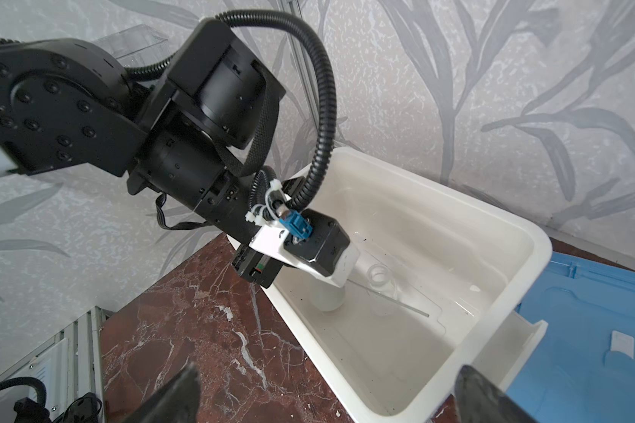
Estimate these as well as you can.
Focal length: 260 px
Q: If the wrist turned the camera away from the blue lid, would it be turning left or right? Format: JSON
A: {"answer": "left"}
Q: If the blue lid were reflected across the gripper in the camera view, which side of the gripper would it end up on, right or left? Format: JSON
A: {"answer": "left"}
